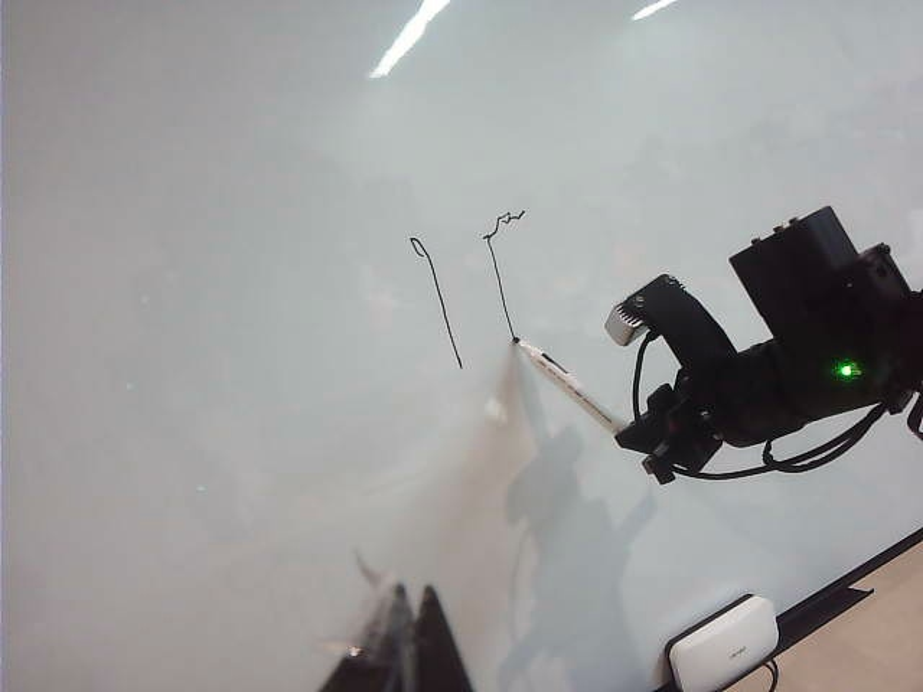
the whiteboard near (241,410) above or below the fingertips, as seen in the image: Above
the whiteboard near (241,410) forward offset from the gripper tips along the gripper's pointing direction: 34.4 centimetres
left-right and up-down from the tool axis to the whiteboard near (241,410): Left: 17.0 centimetres, then down: 20.2 centimetres
